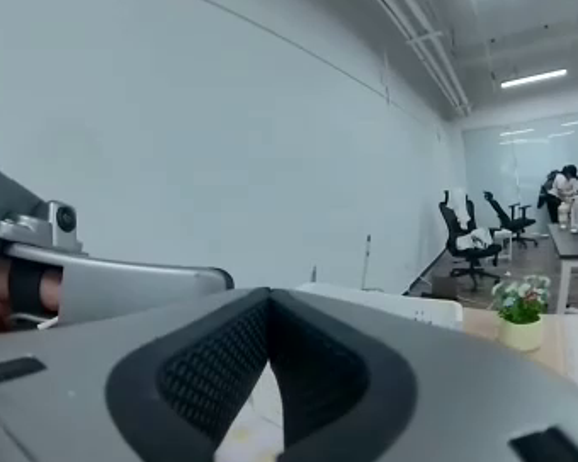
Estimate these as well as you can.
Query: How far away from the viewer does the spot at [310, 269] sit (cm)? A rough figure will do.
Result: 153 cm
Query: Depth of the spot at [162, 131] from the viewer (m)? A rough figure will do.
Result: 0.86 m
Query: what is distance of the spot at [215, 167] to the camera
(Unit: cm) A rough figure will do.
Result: 104 cm
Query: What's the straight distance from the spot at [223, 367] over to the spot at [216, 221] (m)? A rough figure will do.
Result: 1.05 m
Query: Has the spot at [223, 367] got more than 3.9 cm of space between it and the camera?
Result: yes
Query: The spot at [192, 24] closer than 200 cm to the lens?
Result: yes
